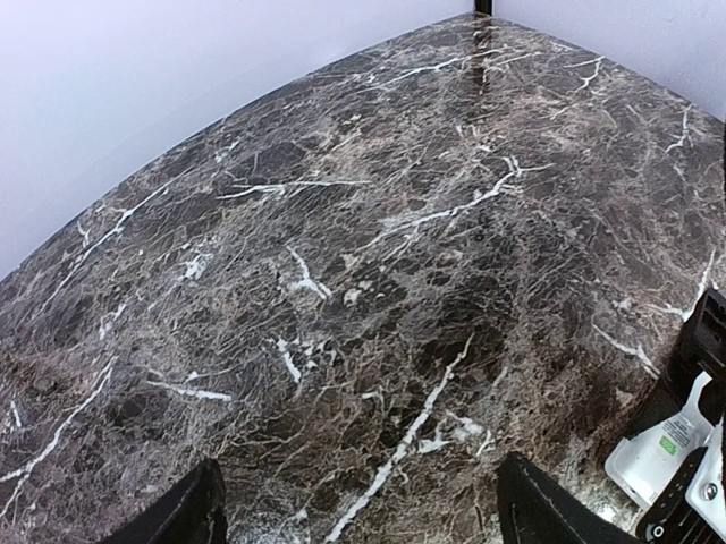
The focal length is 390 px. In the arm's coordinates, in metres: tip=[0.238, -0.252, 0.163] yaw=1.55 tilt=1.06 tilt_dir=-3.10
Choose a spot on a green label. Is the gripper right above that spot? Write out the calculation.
Green label: pixel (666, 444)
Spot straight below the gripper: (391, 503)
Error right in the picture ≈ 0.184 m
Error up in the picture ≈ 0.003 m
Picture right, in the arm's axes = (cos(yaw), sin(yaw)) = (cos(1.55), sin(1.55)) = (0.021, 1.000)
Picture up, in the arm's axes = (-sin(yaw), cos(yaw)) = (-1.000, 0.021)
Move = error right * picture right + error up * picture up = 0.184 * (0.021, 1.000) + 0.003 * (-1.000, 0.021) = (0.001, 0.184) m
Target = tip + move = (0.238, -0.252) + (0.001, 0.184) = (0.239, -0.068) m
Length of the move = sqrt(0.001^2 + 0.184^2) = 0.184 m
Lined up (within 0.02 m)? 0.184 >= 0.02, so no
